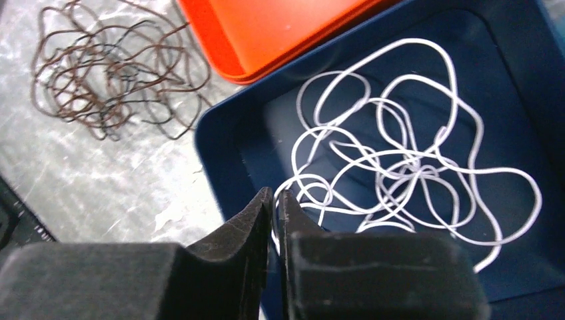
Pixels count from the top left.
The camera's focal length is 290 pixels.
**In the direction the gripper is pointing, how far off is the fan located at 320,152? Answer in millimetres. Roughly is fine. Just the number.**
Fan not found.

